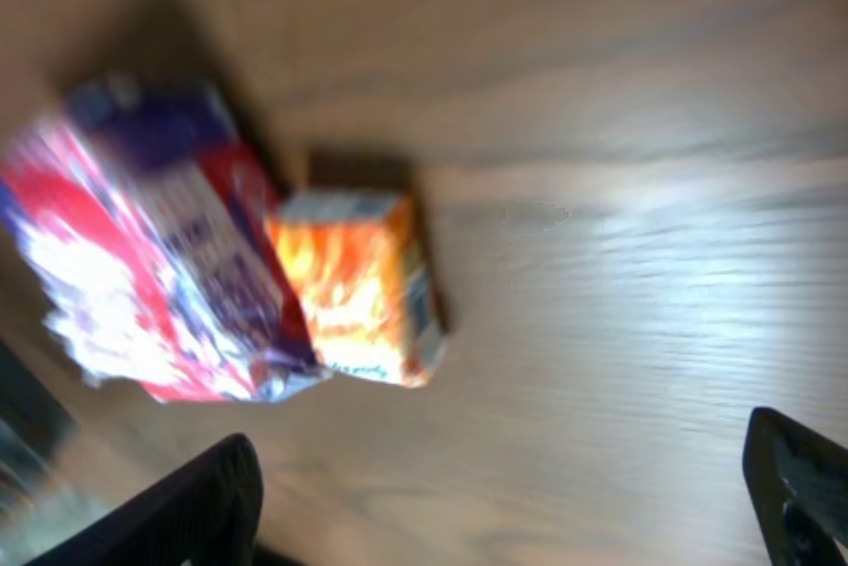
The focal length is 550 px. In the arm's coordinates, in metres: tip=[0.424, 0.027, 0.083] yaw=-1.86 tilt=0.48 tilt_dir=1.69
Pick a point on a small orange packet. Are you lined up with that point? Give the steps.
Small orange packet: pixel (341, 232)
Going straight down, the gripper lands at: (621, 221)
Error right in the image ≈ -0.088 m
Error up in the image ≈ -0.016 m
Image right, in the arm's axes = (cos(yaw), sin(yaw)) = (cos(-1.86), sin(-1.86)) = (-0.285, -0.958)
Image up, in the arm's axes = (-sin(yaw), cos(yaw)) = (0.958, -0.285)
Move = error right · image right + error up · image up = -0.088 · (-0.285, -0.958) + (-0.016) · (0.958, -0.285) = (0.010, 0.089) m
Goal = tip + move = (0.424, 0.027) + (0.010, 0.089) = (0.434, 0.116) m
Distance to move = √(0.010² + 0.089²) = 0.090 m
Lined up (within 0.02 m)? 0.090 ≥ 0.02, so no
